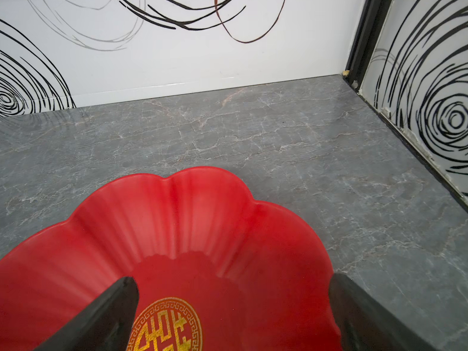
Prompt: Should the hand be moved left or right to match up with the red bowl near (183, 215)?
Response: Left.

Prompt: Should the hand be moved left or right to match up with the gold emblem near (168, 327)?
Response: Left.

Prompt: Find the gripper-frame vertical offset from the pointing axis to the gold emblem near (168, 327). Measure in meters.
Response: Down 0.087 m.

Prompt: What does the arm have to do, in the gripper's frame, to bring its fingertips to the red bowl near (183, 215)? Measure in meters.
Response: Left 0.045 m, then down 0.038 m, then forward 0.095 m.

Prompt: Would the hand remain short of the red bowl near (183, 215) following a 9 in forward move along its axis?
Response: No.

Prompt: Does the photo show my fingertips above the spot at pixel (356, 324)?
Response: Yes.

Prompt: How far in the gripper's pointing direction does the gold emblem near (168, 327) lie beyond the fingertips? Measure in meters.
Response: Roughly 0.028 m.

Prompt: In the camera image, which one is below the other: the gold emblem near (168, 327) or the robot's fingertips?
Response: The gold emblem near (168, 327).

